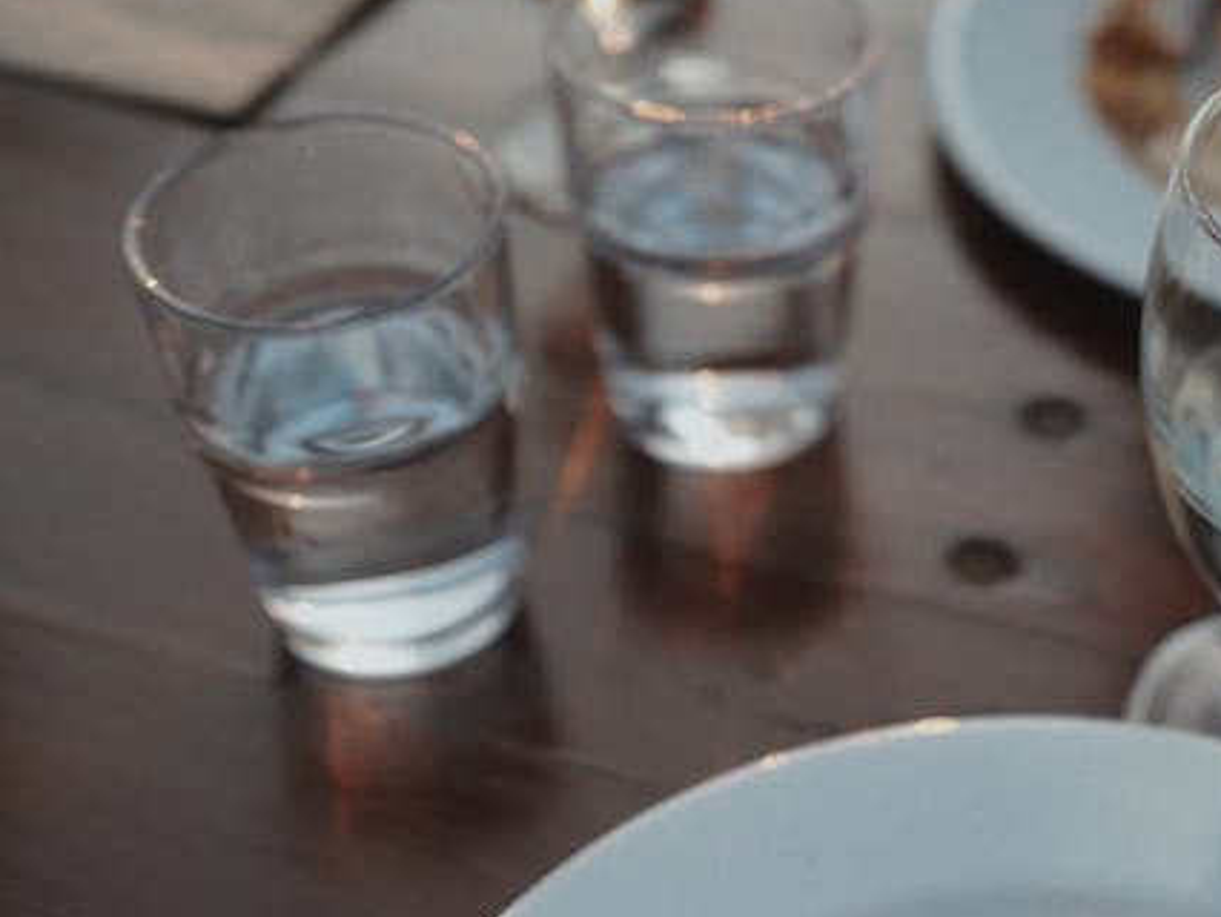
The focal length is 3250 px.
If I'm looking through this camera, how far away is the water glass @ (348, 376)?
About 65cm.
If I'm looking through this camera, how far away is the spot at (1027, 540)?
About 68cm.
If I'm looking through this camera, how far away is the spot at (915, 608)?
About 66cm.
If I'm looking through this camera, how far away is the spot at (1110, 127)?
About 77cm.
If I'm looking through this camera, how far away is the spot at (488, 818)?
About 62cm.
